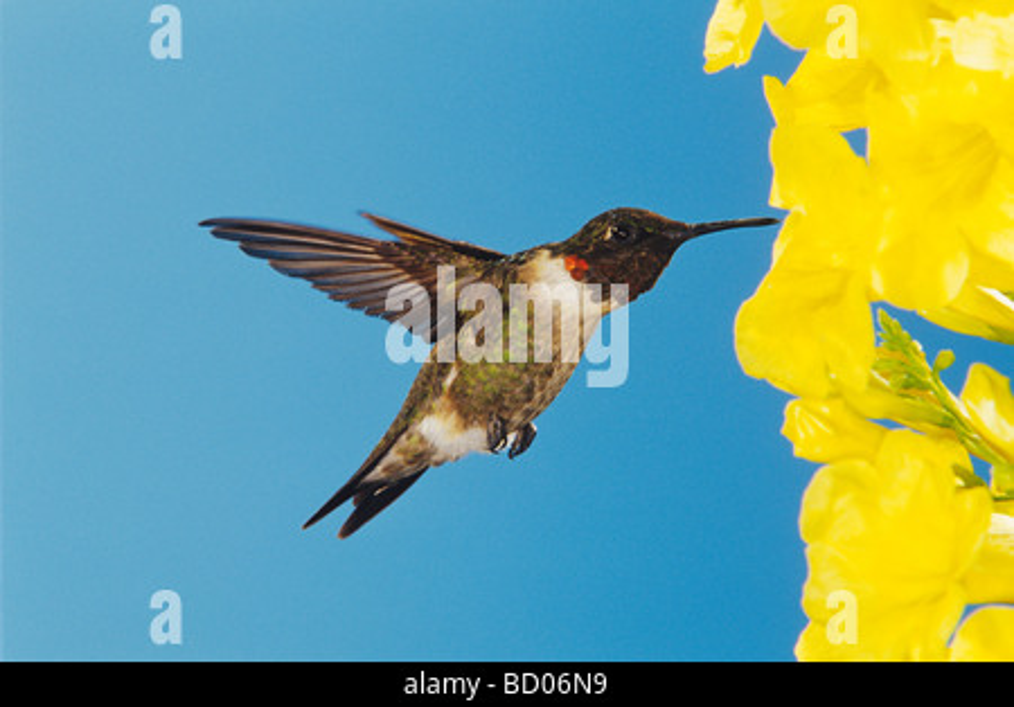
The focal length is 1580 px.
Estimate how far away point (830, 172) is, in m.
0.132
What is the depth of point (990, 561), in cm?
14.0
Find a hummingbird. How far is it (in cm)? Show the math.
Position in the image: (467, 383)
Endpoints: (305, 523), (778, 221)
Span in the image = sqrt((778 - 305)**2 + (523 - 221)**2) = 561 px
Actual span ~ 8.6 cm
Depth = focal length * actual span / span in the image = 1580 * 8.6 / 561 = 24.2 cm
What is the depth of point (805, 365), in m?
0.136
